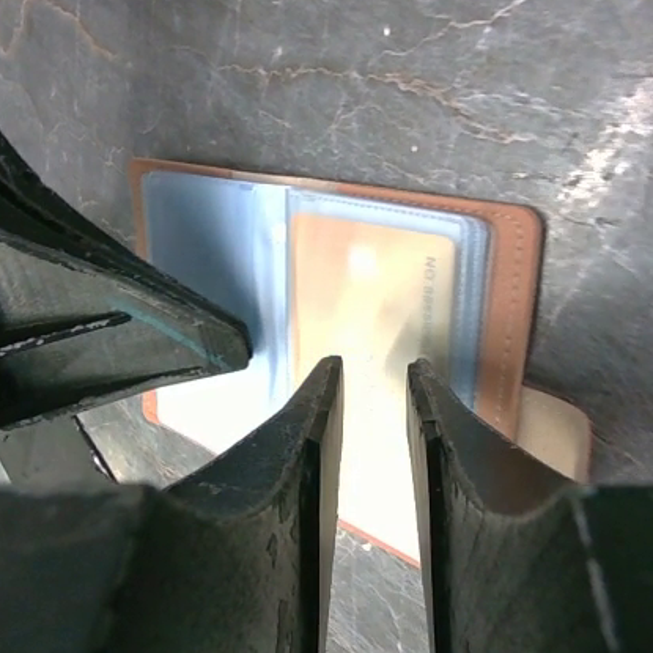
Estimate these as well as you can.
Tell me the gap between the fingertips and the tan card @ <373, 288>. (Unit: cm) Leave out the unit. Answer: 2.6
